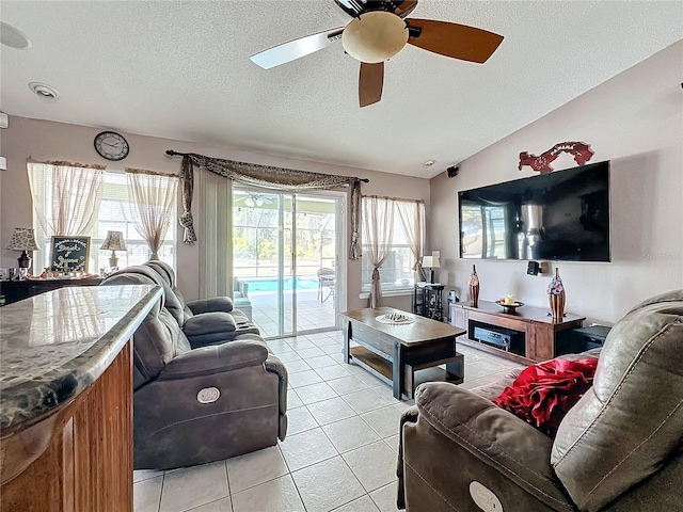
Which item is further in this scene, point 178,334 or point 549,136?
point 549,136

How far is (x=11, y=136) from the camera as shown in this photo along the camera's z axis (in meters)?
3.02

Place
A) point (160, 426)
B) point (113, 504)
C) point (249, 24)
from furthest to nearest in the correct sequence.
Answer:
point (249, 24) → point (160, 426) → point (113, 504)

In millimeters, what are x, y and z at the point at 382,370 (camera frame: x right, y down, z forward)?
(391, 1091, 2975)

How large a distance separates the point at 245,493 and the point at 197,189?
317cm

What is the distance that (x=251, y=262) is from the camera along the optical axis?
13.7ft

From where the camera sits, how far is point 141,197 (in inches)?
135

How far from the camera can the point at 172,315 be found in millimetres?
2518

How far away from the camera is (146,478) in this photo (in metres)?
1.76

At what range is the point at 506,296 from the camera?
14.1 ft

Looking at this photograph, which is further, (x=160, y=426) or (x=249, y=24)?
(x=249, y=24)

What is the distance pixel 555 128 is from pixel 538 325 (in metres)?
2.37

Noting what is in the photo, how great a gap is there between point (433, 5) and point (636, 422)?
2.65 m

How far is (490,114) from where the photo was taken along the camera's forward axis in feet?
12.0

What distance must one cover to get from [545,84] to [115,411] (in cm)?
421

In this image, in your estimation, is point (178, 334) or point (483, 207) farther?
point (483, 207)

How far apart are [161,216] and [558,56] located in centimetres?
428

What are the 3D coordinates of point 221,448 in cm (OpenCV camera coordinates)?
(-71, 114, 185)

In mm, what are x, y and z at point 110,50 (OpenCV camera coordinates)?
(-1733, -1541, 2346)

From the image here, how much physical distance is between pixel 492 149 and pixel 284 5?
3.49 m

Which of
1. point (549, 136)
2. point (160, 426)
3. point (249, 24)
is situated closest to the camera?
point (160, 426)

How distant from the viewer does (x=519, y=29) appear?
2.51 metres

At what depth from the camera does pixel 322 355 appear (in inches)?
145
